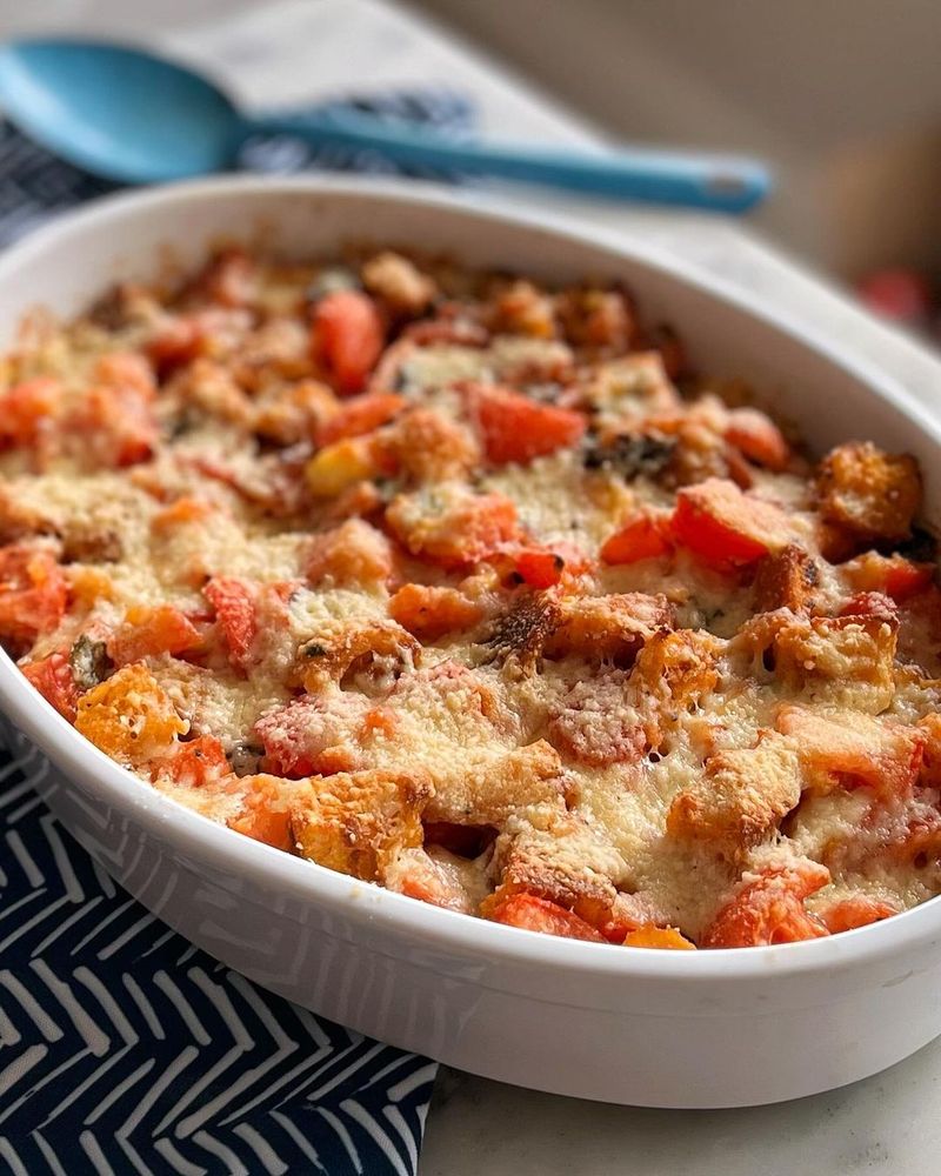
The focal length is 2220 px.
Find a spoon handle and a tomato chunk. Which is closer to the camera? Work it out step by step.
Spoon handle: pixel (545, 162), depth: about 75.0 cm
Tomato chunk: pixel (854, 752), depth: about 51.9 cm
Comparison: 51.9 < 75.0
Closer to the camera: tomato chunk
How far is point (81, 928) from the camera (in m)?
0.543
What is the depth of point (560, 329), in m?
0.670
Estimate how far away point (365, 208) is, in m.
0.701
